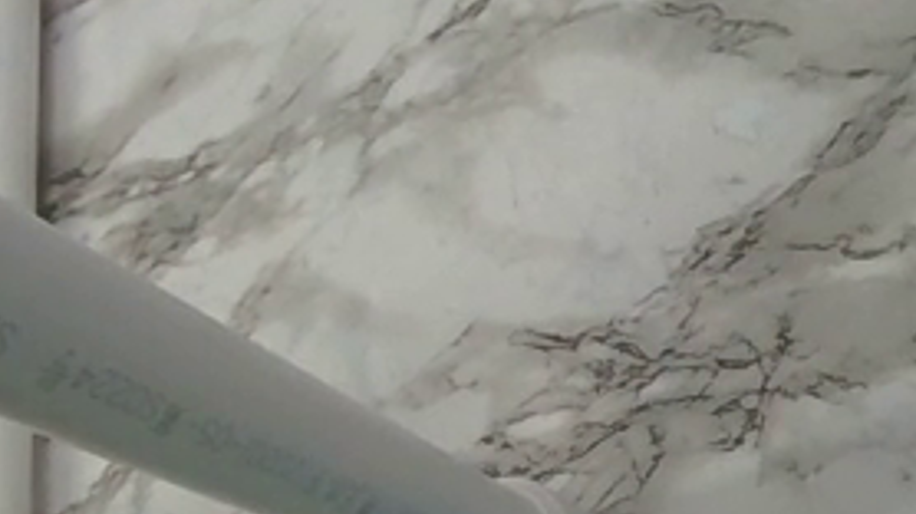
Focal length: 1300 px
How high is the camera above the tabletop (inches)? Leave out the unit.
12.0

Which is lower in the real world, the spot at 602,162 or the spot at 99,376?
spot at 602,162

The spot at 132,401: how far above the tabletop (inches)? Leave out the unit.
7.1

